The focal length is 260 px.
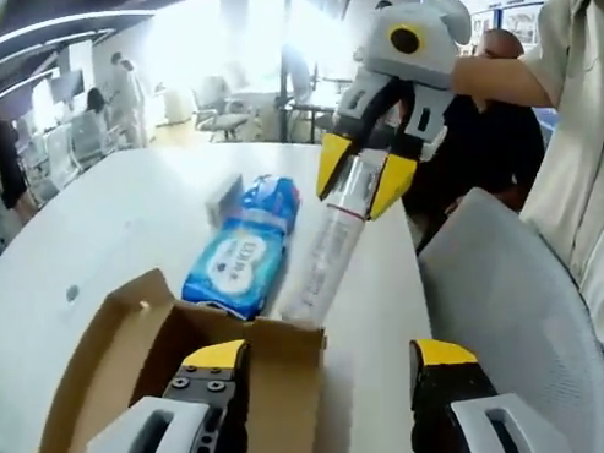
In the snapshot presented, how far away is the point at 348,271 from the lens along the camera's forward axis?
383 millimetres

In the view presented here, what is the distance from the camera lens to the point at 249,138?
261.1 cm

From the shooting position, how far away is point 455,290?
1.031 ft

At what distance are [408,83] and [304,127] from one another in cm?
269.2

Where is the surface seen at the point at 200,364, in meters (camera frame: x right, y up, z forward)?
(-0.041, -0.052, 0.084)

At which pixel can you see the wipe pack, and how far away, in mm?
(240,256), 361 mm

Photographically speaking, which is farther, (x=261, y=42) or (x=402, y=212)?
(x=261, y=42)

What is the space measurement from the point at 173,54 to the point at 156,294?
17.206 ft

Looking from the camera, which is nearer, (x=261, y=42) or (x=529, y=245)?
(x=529, y=245)

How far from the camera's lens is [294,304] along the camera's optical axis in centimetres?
15.9

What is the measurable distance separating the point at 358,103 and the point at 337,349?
26.3 centimetres

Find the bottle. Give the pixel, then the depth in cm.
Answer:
[327, 256], 15.8 cm

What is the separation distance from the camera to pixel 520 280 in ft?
0.701

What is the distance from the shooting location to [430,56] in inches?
5.75

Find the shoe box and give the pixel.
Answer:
(174, 366)

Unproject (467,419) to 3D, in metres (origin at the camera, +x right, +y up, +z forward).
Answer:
(0.043, -0.053, 0.044)

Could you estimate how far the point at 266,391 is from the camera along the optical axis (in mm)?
239

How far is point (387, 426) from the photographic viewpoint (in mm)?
198

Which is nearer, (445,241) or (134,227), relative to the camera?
(445,241)

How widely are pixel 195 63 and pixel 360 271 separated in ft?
16.638
